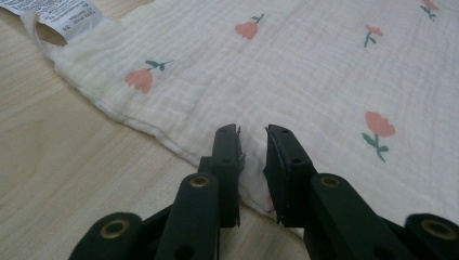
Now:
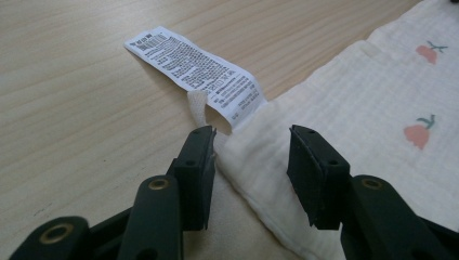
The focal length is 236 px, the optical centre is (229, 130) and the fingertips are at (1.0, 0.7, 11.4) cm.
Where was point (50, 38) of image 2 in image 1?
out of view
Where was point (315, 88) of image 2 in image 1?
[159, 6]
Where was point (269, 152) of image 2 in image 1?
[106, 55]
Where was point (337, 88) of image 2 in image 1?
[181, 4]
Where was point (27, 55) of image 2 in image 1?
out of view
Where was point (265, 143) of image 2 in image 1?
[102, 49]
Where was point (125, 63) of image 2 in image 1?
out of view
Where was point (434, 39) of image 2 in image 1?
out of view
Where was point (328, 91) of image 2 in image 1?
[172, 8]
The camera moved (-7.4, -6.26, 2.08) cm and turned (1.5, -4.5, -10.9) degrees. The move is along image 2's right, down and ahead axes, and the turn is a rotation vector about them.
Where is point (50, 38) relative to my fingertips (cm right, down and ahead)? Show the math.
Match in image 1: out of view, so can't triangulate
Depth ≈ 13.9 cm
Right of the camera ≈ -10.7 cm
Down from the camera ≈ -5.5 cm
Offset = (right, down, depth) − fingertips = (-10.7, -5.5, 13.9) − (1.0, 0.7, 11.4) = (-11.7, -6.2, 2.5) cm
Is that point where the fingertips would close? no
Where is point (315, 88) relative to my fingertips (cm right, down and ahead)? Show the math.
Match in image 1: (159, 6)
Lens distortion: small
Corrected for the turn = (159, 6) rotated by (-1.5, 4.5, 10.9) degrees = (203, 7)
Parallax in x = 203 − 315 = -112 px
Pixels from centre = 203 − 229 = -26 px
Depth = (focal length × move right − pixels from centre × move ahead) / parallax = (236 × (-7.4) − (-26) × 2.08) / (-112) = (-1746.4 − (-54.08)) / (-112) = -1692.32 / (-112) = 15.1 cm
Right of the camera = (x − centre x) × depth / focal length = (315 − 229) × 15.1 / 236 = 5.5 cm
Down from the camera = (y − centre y) × depth / focal length = (88 − 130) × 15.1 / 236 = -2.7 cm
Offset = (right, down, depth) − fingertips = (5.5, -2.7, 15.1) − (1.0, 0.7, 11.4) = (4.5, -3.4, 3.7) cm
Is that point where the fingertips would close? no
